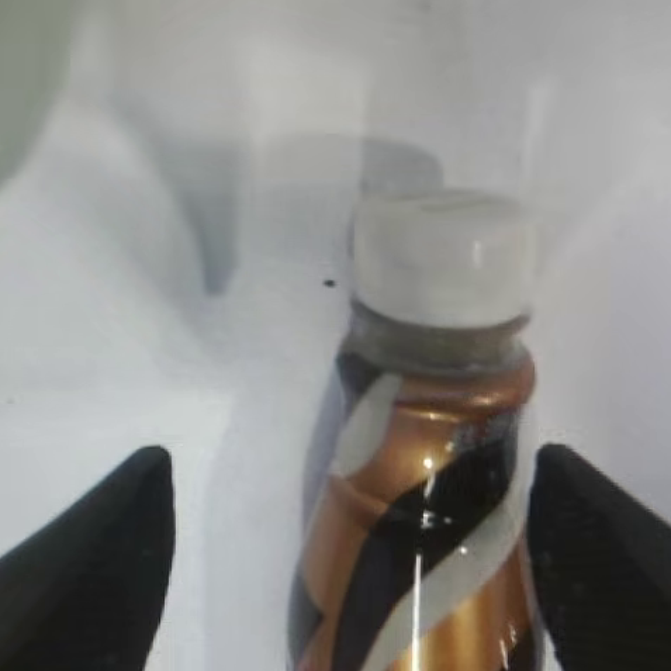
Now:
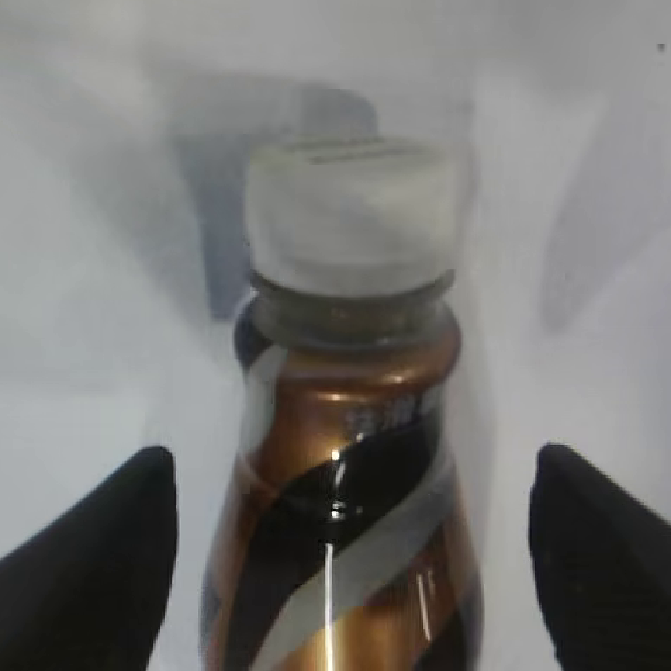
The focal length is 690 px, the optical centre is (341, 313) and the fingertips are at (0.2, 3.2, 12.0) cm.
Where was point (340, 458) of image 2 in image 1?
[431, 472]
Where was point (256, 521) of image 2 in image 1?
[364, 534]
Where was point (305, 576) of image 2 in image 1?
[407, 584]
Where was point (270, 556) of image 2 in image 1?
[375, 567]
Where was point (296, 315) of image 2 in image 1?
[403, 344]
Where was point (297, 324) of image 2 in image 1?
[404, 352]
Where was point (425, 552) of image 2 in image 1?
[502, 562]
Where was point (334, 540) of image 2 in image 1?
[423, 550]
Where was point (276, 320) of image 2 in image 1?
[383, 348]
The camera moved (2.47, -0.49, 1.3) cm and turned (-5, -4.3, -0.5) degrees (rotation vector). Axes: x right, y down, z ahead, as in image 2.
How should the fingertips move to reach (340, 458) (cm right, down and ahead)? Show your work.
Match in image 1: (431, 472)
Lens distortion: small
Corrected for the turn = (431, 472) rotated by (5, 4.3, 0.5) degrees = (481, 412)
Disparity in x = 481 − 340 = 141 px
Pixels from centre = 481 − 341 = 140 px
Depth = (focal length × move right − pixels from centre × move ahead) / disparity = (690 × 2.47 − 140 × 1.3) / 141 = (1704.3 − 182) / 141 = 1522.3 / 141 = 10.8 cm
Right of the camera = (x − centre x) × depth / focal length = (340 − 341) × 10.8 / 690 = 0.0 cm
Down from the camera = (y − centre y) × depth / focal length = (458 − 313) × 10.8 / 690 = 2.3 cm
Offset = (right, down, depth) − fingertips = (0.0, 2.3, 10.8) − (0.2, 3.2, 12.0) = (-0.2, -0.9, -1.2) cm
Would the fingertips close on that exact spot? maybe
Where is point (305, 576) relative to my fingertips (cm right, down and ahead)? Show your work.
Match in image 1: (407, 584)
Lens distortion: small
Corrected for the turn = (407, 584) rotated by (5, 4.3, 0.5) degrees = (455, 520)
Disparity in x = 455 − 305 = 150 px
Pixels from centre = 455 − 341 = 114 px
Depth = (focal length × move right − pixels from centre × move ahead) / disparity = (690 × 2.47 − 114 × 1.3) / 150 = (1704.3 − 148.2) / 150 = 1556.1 / 150 = 10.4 cm
Right of the camera = (x − centre x) × depth / focal length = (305 − 341) × 10.4 / 690 = -0.5 cm
Down from the camera = (y − centre y) × depth / focal length = (576 − 313) × 10.4 / 690 = 4.0 cm
Offset = (right, down, depth) − fingertips = (-0.5, 4.0, 10.4) − (0.2, 3.2, 12.0) = (-0.7, 0.8, -1.6) cm
Would the fingertips close on that exact spot? yes
